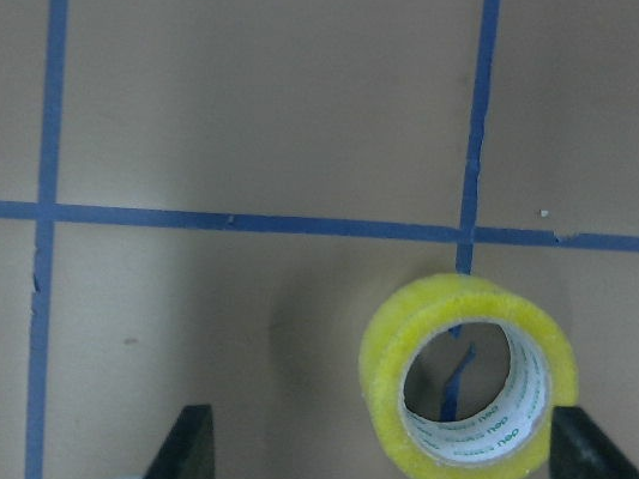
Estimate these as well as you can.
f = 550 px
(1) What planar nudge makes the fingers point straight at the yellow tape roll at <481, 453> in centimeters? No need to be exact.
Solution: right by 6 centimetres, down by 8 centimetres
